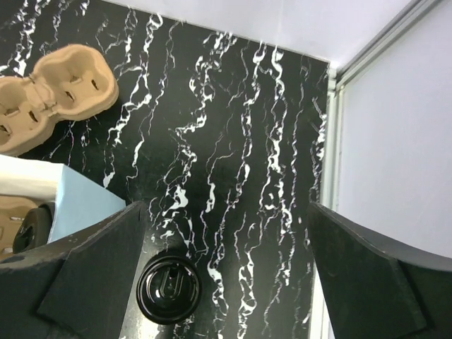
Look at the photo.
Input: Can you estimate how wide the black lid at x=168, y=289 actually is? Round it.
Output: Around 8 centimeters, I'd say.
